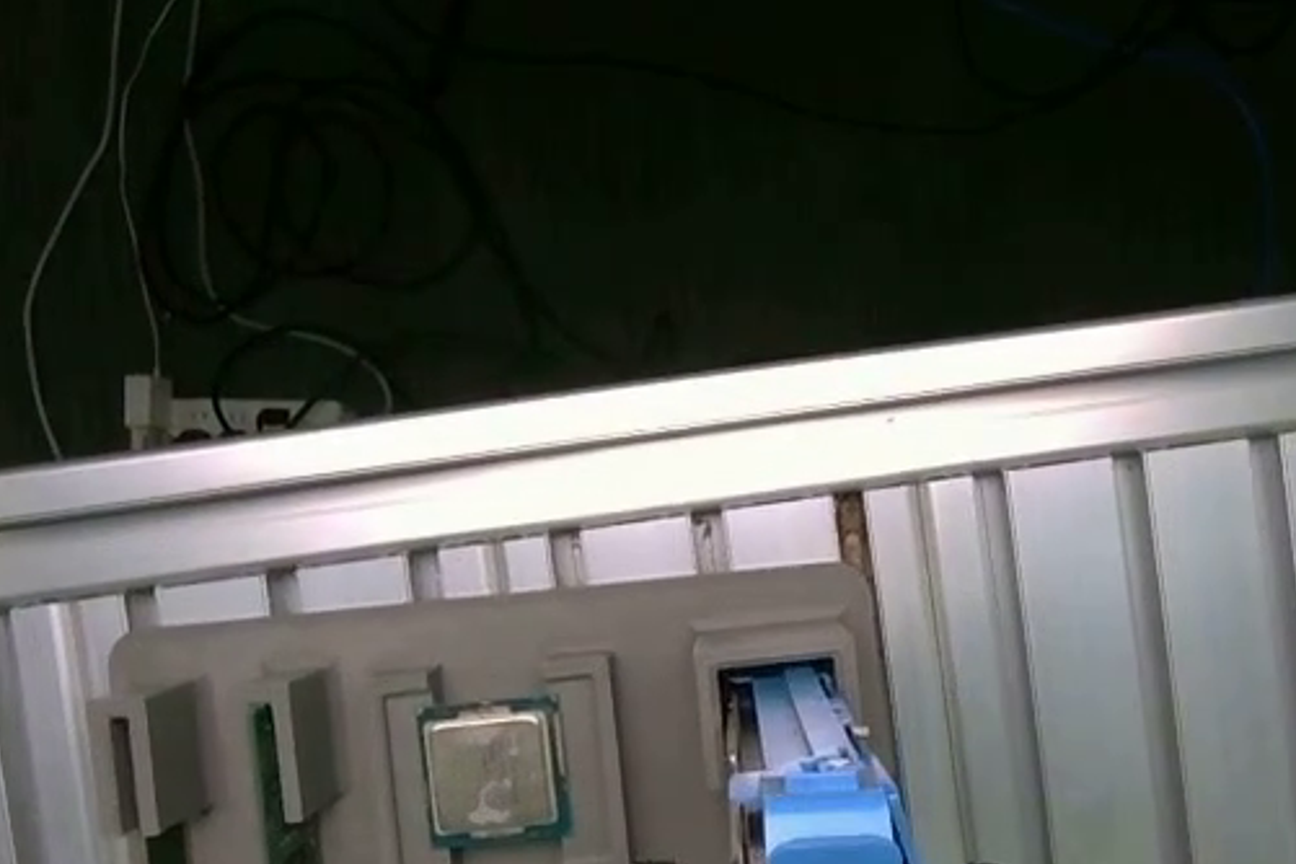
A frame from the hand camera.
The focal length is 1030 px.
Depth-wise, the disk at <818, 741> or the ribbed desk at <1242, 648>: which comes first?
The disk
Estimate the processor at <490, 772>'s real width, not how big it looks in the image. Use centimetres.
About 3.6 centimetres
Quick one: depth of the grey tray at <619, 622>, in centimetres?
About 27.6 centimetres
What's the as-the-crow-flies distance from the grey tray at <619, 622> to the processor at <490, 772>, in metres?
About 0.051 metres
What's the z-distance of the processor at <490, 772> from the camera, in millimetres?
About 263 millimetres
